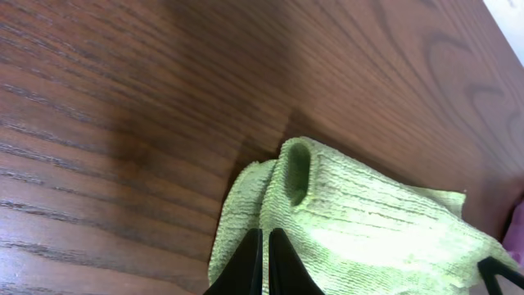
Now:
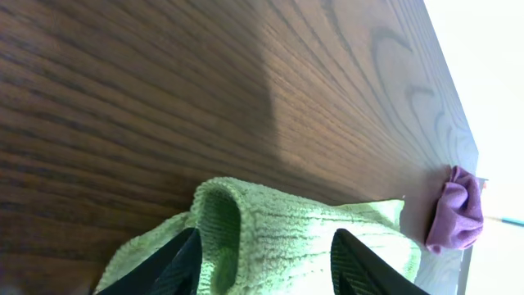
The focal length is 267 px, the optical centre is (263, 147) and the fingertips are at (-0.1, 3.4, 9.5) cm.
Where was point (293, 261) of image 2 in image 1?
[346, 196]
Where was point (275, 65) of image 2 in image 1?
[337, 64]
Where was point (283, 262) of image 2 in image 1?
[339, 193]
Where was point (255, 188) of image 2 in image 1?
[321, 144]
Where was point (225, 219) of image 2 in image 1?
[301, 169]
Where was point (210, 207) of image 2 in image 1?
[291, 158]
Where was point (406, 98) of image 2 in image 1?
[466, 96]
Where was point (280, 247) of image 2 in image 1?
[336, 182]
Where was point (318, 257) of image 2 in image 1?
[366, 201]
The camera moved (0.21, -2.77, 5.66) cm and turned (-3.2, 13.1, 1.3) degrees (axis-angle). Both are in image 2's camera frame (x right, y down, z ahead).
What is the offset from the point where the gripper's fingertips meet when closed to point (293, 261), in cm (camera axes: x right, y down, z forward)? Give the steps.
Match in image 1: (346, 196)
Lens distortion: small
Corrected for the turn = (346, 196) rotated by (3.2, -13.1, -1.3) degrees = (283, 178)
Shift in y = 178 − 261 = -83 px
Pixels from centre = 178 − 147 = 31 px
Depth = (focal length × move down − pixels from centre × move ahead) / shift = (267 × (-2.77) − 31 × 5.66) / (-83) = (-739.59 − 175.46) / (-83) = -915.05 / (-83) = 11.0 cm
Right of the camera = (x − centre x) × depth / focal length = (293 − 263) × 11.0 / 267 = 1.2 cm
Down from the camera = (y − centre y) × depth / focal length = (261 − 147) × 11.0 / 267 = 4.7 cm
From the fingertips = (right, down, depth) − fingertips = (1.2, 4.7, 11.0) − (-0.1, 3.4, 9.5) = (1.3, 1.3, 1.5) cm
Between the fingers? no
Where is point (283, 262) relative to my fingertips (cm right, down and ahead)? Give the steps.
Match in image 1: (339, 193)
Lens distortion: small
Corrected for the turn = (339, 193) rotated by (3.2, -13.1, -1.3) degrees = (276, 175)
Shift in y = 175 − 262 = -87 px
Pixels from centre = 175 − 147 = 28 px
Depth = (focal length × move down − pixels from centre × move ahead) / shift = (267 × (-2.77) − 28 × 5.66) / (-87) = (-739.59 − 158.48) / (-87) = -898.07 / (-87) = 10.3 cm
Right of the camera = (x − centre x) × depth / focal length = (283 − 263) × 10.3 / 267 = 0.8 cm
Down from the camera = (y − centre y) × depth / focal length = (262 − 147) × 10.3 / 267 = 4.4 cm
From the fingertips = (right, down, depth) − fingertips = (0.8, 4.4, 10.3) − (-0.1, 3.4, 9.5) = (0.9, 1.0, 0.8) cm
Between the fingers? maybe
